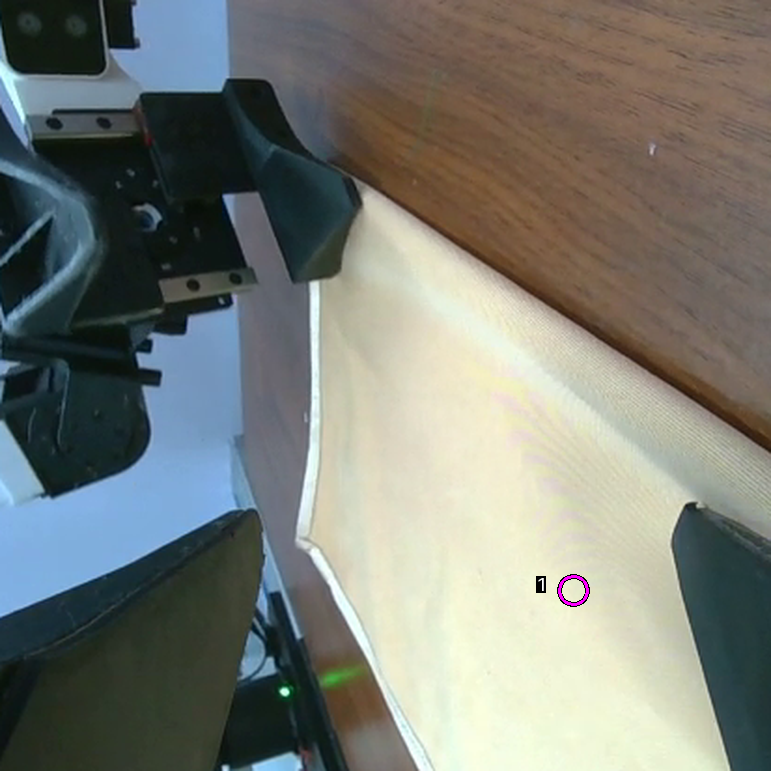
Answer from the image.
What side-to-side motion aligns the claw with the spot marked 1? Right: 28 mm
